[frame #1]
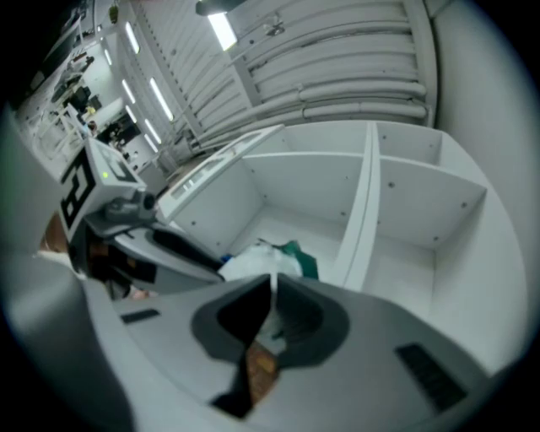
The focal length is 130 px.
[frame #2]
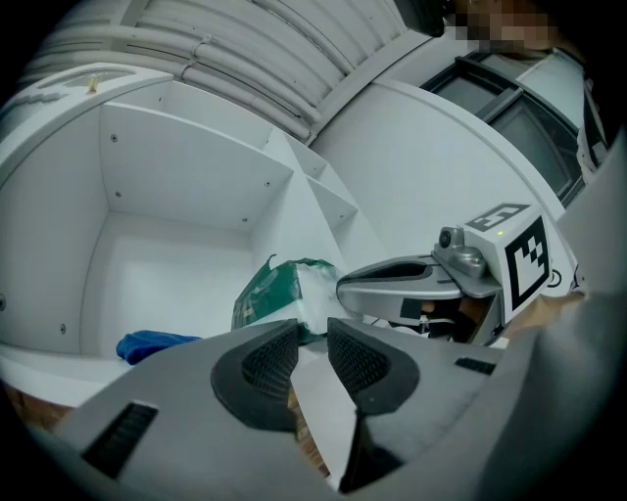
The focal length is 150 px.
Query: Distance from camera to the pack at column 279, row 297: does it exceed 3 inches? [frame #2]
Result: yep
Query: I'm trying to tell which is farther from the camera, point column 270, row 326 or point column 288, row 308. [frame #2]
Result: The more distant is point column 288, row 308.
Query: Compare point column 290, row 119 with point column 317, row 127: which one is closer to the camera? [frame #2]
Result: The nearer one is point column 290, row 119.
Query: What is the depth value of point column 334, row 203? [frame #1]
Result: 13.4 inches from the camera.
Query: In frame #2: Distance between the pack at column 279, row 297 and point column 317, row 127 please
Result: Around 59.8 inches.
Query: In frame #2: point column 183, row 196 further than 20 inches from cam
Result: nope
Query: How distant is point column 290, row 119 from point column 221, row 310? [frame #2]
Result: It comes to 47.9 inches.
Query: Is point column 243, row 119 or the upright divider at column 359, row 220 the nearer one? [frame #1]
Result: It looks like the upright divider at column 359, row 220 is nearer.
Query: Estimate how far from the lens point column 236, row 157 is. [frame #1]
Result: Roughly 16.2 inches.
